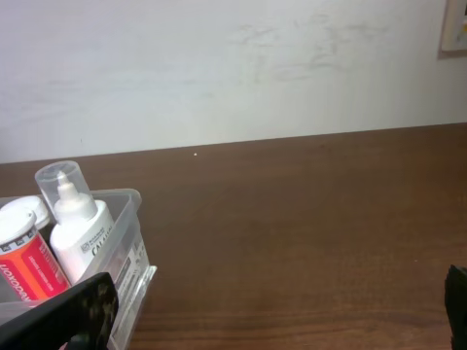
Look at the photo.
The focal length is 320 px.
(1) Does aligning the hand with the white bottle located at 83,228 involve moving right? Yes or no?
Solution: No.
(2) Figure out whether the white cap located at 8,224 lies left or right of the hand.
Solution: Left.
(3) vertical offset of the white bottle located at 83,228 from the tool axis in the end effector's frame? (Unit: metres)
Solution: Down 0.070 metres.
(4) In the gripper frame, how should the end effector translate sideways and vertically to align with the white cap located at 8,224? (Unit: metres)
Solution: Left 0.163 metres, then down 0.039 metres.
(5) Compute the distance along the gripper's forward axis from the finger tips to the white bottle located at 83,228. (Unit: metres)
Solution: 0.133 metres.
